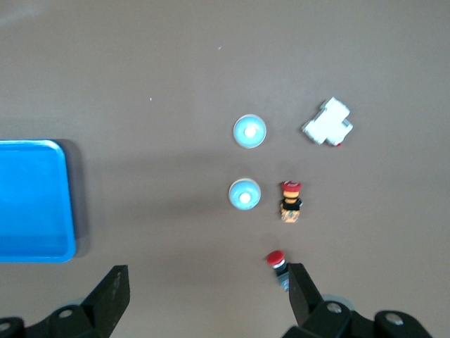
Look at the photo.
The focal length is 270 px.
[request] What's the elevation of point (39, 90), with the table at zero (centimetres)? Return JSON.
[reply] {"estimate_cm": 0.0}
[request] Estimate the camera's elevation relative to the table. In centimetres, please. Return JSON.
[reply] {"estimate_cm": 54.7}
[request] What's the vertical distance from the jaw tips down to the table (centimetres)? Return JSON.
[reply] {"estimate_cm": 39.6}
